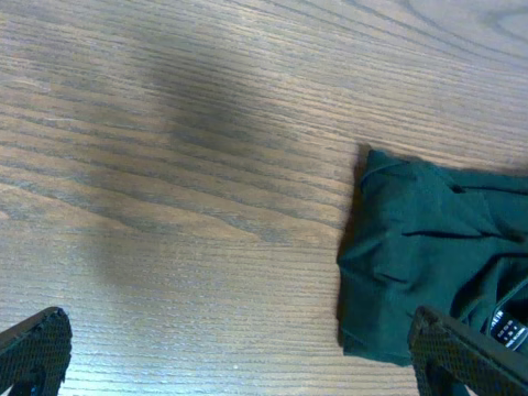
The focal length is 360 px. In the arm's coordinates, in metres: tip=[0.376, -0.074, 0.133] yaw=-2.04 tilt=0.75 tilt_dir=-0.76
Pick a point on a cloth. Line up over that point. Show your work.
Cloth: pixel (466, 248)
Going straight down, the gripper lands at: (174, 305)
Gap right in the picture ≈ 0.233 m
Gap up in the picture ≈ 0.045 m
Picture right, in the arm's axes = (cos(yaw), sin(yaw)) = (cos(-2.04), sin(-2.04)) = (-0.452, -0.892)
Picture up, in the arm's axes = (-sin(yaw), cos(yaw)) = (0.892, -0.452)
Move = gap right × picture right + gap up × picture up = 0.233 × (-0.452, -0.892) + 0.045 × (0.892, -0.452) = (-0.065, -0.228) m
Goal = tip + move = (0.376, -0.074) + (-0.065, -0.228) = (0.311, -0.302) m
Length of the move = √((-0.065)² + (-0.228)²) = 0.237 m
Lined up before the move (within 0.02 m)? 0.237 ≥ 0.02, so no
